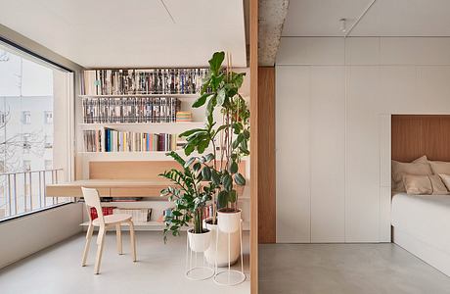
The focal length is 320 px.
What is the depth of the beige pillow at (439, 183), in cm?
400.4
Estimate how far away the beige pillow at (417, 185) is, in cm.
398.0
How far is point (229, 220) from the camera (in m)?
2.898
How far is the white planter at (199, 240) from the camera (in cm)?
295.5
